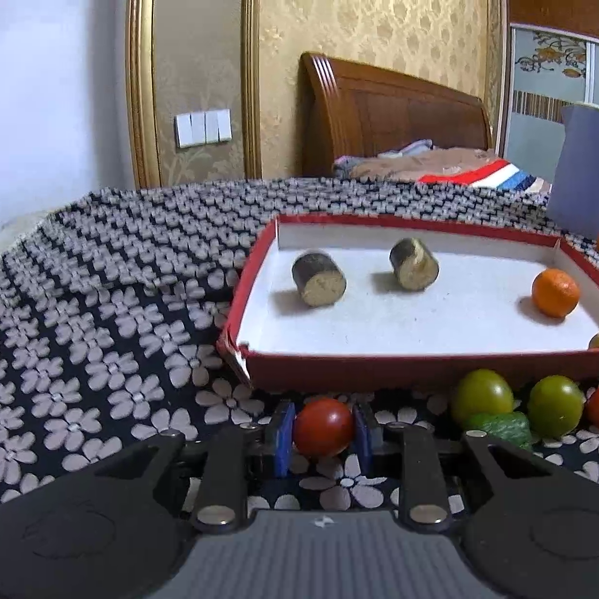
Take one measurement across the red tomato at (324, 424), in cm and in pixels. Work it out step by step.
Physical size ≈ 2.4 cm
Endpoints: (324, 396), (324, 458)
Size in the image = 458 − 396 = 62 px
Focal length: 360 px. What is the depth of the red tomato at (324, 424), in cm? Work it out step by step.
Distance = focal length × physical size / size in the image = 360 × 2.4 / 62 = 13.9 cm
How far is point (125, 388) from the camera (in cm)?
19.6
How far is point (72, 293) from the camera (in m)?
0.288
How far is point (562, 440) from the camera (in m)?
0.165
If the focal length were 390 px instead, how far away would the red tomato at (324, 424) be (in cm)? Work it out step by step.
Distance = focal length × physical size / size in the image = 390 × 2.4 / 62 = 15.1 cm
